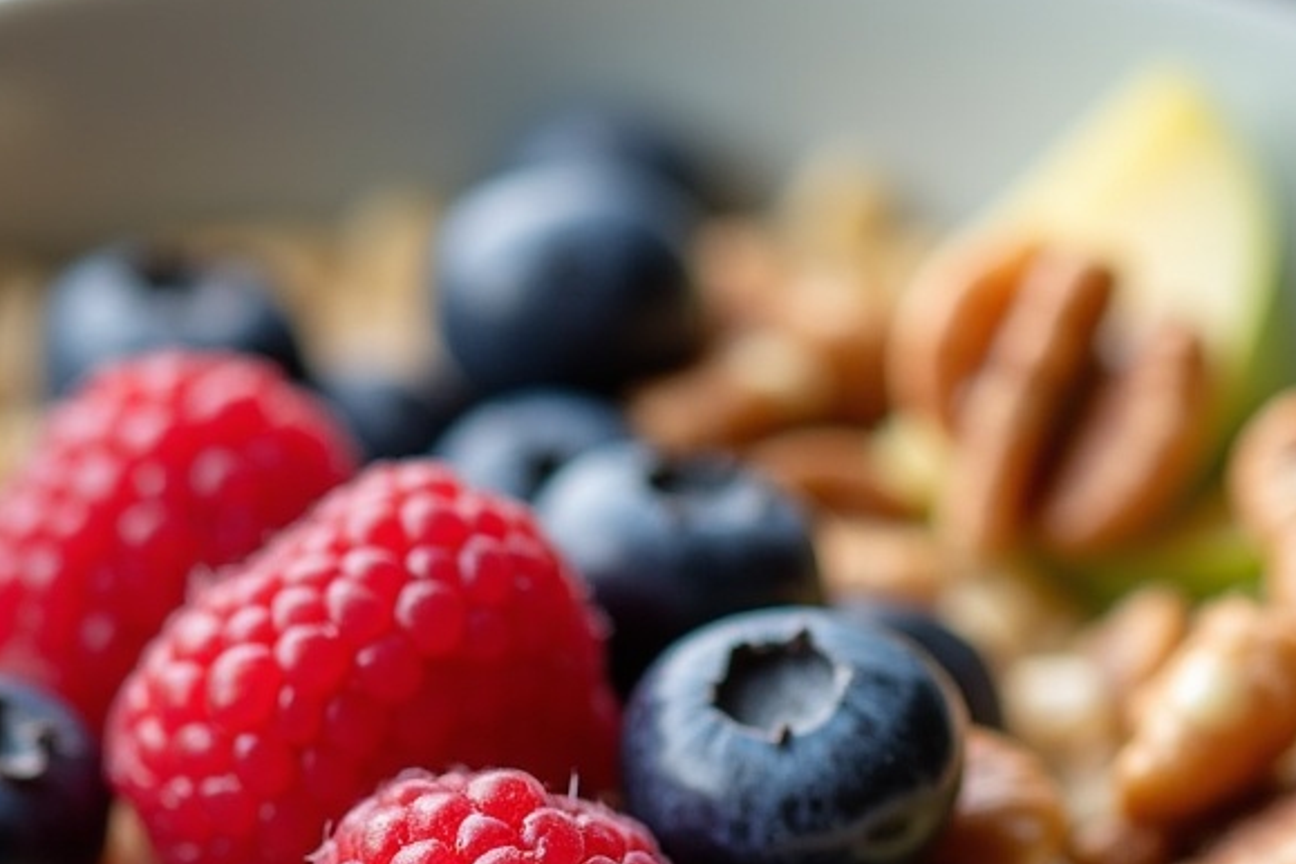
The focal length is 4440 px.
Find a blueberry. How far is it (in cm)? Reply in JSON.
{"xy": [791, 755], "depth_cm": 21.0}
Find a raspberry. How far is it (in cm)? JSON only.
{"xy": [354, 677], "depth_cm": 21.5}
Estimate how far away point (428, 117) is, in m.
0.28
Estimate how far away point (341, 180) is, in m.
0.28
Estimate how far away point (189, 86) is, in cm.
27.2
